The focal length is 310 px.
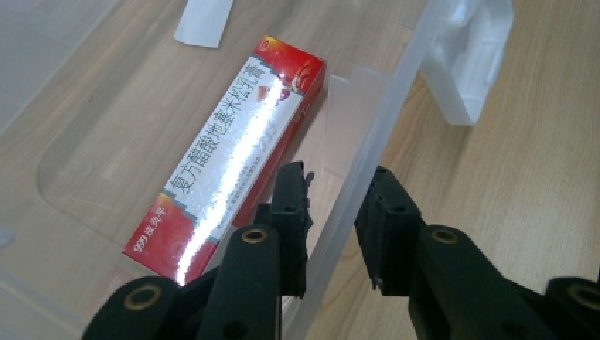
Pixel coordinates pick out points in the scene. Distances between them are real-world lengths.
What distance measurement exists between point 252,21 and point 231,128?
9.7 cm

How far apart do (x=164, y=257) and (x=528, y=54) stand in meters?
0.256

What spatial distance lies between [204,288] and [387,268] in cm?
4.4

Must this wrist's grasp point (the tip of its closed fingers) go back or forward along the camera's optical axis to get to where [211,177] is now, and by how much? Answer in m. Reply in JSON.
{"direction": "forward", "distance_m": 0.044}

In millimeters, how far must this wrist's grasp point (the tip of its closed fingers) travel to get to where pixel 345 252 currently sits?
67

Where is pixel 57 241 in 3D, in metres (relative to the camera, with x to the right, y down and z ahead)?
(-0.139, 0.042, 0.175)

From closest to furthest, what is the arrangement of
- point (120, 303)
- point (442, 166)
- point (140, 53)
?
1. point (120, 303)
2. point (442, 166)
3. point (140, 53)

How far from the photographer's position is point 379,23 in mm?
214

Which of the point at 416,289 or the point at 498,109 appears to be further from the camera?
the point at 498,109

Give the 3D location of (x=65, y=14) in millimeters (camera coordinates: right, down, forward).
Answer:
(-170, -113, 222)

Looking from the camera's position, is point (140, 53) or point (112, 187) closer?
point (112, 187)

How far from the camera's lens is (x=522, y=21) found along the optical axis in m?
0.213

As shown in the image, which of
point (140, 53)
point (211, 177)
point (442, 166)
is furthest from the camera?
point (140, 53)

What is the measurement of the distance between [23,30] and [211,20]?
13.5 centimetres

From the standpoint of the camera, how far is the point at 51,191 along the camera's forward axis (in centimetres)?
18.3

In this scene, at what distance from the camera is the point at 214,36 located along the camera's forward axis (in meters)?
0.212

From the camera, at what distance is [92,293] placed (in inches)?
6.53

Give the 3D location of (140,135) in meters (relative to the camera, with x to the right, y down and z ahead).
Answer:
(-0.098, -0.021, 0.190)

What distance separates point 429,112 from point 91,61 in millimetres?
228

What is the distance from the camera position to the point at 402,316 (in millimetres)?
154

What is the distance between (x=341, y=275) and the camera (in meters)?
0.161

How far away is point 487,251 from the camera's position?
16.4 cm

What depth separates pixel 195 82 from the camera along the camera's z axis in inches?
7.91

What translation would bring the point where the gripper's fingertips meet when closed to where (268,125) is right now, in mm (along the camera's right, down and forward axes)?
(-27, -30, 53)

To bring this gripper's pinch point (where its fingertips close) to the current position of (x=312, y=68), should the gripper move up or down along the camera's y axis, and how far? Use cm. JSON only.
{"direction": "up", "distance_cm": 6.4}

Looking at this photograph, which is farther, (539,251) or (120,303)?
(539,251)

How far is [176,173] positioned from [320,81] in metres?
0.099
